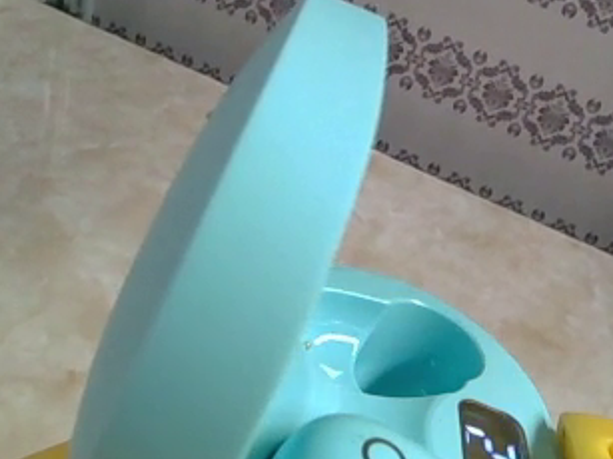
(1) Identify whichever of the point at x=82, y=162 and the empty socket at x=412, y=352 lies farther from the camera. Return JSON.
Solution: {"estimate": "point at x=82, y=162"}
(2) How far is the empty socket at x=412, y=352 away from the point at x=290, y=60? In meters, please. Return JSON.
Solution: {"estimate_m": 0.053}
(3) The point at x=298, y=98 — depth? In meters, please. Return JSON.
Solution: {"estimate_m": 0.058}
(4) For this image, determine the depth of the point at x=350, y=302. In meters, please. Return JSON.
Solution: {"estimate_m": 0.098}
(5) How far back from the lens is the point at x=64, y=324? In meters, please. Return JSON.
Solution: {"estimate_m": 0.495}
(6) Judging by depth only, is the point at x=438, y=164 nearer to the viewer than the point at x=590, y=42? Return JSON.
Solution: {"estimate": false}
